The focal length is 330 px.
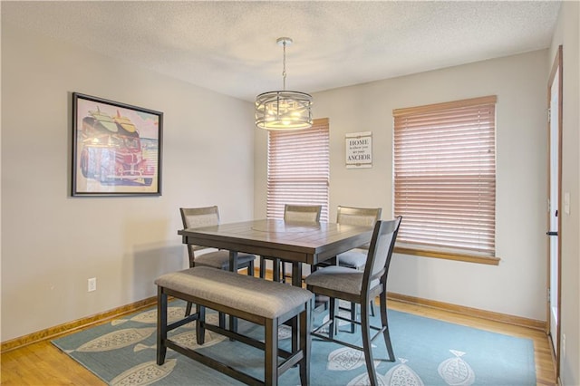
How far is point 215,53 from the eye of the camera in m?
3.00

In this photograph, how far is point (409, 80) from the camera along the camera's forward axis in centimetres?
358

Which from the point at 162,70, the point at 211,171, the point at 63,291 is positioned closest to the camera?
the point at 63,291

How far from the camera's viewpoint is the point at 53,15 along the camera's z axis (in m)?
2.37

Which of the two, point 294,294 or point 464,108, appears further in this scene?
point 464,108

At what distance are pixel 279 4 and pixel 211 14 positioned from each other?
1.64 feet

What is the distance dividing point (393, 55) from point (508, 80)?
3.58 ft

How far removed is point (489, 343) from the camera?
103 inches

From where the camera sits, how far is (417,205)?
3555mm

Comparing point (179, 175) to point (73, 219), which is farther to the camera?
point (179, 175)

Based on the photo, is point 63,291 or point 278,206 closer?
point 63,291

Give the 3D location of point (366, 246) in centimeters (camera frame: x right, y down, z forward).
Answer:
(73, 51, 313)

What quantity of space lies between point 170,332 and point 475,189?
10.1 feet

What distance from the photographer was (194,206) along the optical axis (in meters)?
3.99

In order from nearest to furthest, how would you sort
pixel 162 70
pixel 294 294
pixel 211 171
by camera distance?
pixel 294 294
pixel 162 70
pixel 211 171

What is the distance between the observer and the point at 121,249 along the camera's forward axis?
3.23 metres

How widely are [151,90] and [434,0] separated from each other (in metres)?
2.76

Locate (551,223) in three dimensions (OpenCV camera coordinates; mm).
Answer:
(2158, 251, 2709)

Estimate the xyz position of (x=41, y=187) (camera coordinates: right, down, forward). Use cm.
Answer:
(-202, -5, 266)

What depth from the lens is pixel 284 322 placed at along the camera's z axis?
185cm

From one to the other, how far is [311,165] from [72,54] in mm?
2789

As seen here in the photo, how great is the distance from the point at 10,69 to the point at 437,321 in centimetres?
413

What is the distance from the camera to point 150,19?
2.41 meters
